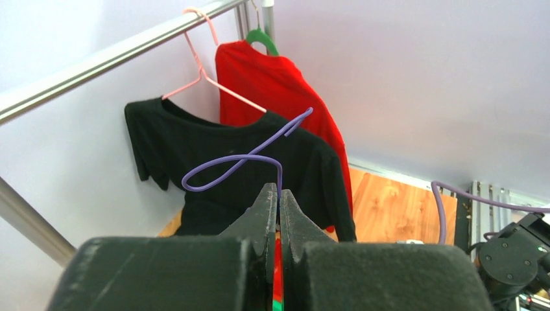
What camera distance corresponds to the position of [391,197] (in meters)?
0.795

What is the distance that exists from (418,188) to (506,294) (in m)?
0.484

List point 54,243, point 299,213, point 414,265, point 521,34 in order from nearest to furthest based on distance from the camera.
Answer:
point 414,265, point 299,213, point 54,243, point 521,34

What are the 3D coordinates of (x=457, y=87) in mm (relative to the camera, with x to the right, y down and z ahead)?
(432, -172, 674)

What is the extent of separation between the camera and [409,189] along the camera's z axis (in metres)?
0.814

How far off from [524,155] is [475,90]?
22.5 centimetres

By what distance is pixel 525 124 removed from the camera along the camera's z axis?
2.150 ft

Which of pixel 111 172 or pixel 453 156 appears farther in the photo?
pixel 453 156

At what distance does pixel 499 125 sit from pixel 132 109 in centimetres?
83.7

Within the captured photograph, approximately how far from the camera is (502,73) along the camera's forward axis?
2.009 feet

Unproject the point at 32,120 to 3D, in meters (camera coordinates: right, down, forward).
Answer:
(-0.380, -0.059, 0.424)

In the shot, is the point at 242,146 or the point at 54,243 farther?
the point at 242,146

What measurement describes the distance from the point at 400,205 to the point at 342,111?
325mm

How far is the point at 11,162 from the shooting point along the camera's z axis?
0.417 metres

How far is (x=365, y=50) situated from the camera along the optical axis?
717 mm

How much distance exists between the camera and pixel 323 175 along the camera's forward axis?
0.467 m

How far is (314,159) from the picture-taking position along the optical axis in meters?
0.457
